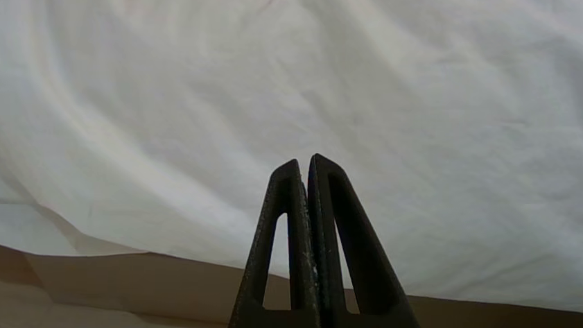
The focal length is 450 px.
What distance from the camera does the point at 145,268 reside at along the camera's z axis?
0.660 m

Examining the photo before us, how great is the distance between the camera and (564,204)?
374 millimetres

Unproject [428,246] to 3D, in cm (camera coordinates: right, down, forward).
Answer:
(11.6, 7.1, 38.3)

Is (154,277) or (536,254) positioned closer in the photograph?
(536,254)

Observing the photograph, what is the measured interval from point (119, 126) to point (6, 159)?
0.339ft

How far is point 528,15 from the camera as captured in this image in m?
0.380

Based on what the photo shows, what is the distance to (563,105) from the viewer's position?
0.366m

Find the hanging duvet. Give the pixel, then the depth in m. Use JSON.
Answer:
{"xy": [265, 77], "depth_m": 0.382}

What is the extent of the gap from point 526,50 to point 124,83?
0.326m

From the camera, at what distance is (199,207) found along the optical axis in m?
0.373

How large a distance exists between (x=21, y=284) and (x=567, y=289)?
0.898 metres

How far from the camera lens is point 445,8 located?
0.386 meters

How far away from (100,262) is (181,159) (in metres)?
0.404

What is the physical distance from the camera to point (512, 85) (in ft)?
1.205

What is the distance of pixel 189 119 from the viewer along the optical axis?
0.374 metres

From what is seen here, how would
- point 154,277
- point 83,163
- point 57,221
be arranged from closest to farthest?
point 83,163 < point 57,221 < point 154,277

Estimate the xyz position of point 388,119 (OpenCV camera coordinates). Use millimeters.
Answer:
(78, -35, 373)

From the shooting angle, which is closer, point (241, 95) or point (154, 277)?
point (241, 95)
